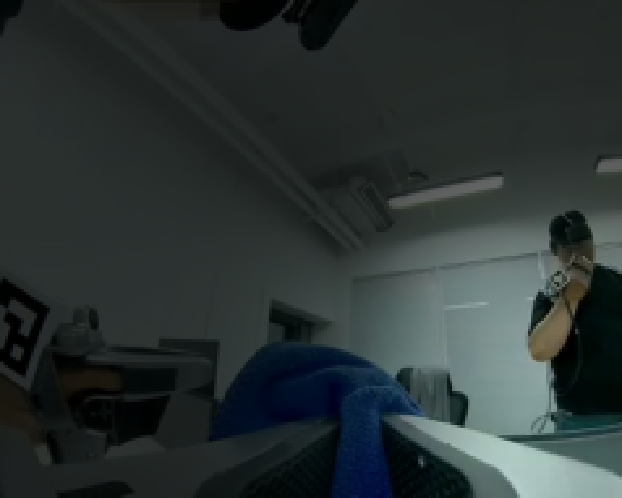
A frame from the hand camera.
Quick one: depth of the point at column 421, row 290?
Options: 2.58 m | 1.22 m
2.58 m
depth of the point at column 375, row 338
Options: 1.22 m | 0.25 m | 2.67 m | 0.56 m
2.67 m
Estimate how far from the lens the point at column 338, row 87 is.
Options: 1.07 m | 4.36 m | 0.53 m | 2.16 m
2.16 m
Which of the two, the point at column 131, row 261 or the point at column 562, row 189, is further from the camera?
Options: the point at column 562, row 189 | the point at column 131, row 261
the point at column 562, row 189
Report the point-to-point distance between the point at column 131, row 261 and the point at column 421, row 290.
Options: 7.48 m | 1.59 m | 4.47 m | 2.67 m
2.67 m
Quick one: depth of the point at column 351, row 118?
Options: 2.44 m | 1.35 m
2.44 m
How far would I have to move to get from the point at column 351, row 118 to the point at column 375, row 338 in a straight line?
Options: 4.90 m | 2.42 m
2.42 m
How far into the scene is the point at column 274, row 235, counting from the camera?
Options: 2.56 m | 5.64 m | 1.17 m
2.56 m
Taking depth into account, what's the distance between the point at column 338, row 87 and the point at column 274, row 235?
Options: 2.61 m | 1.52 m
1.52 m
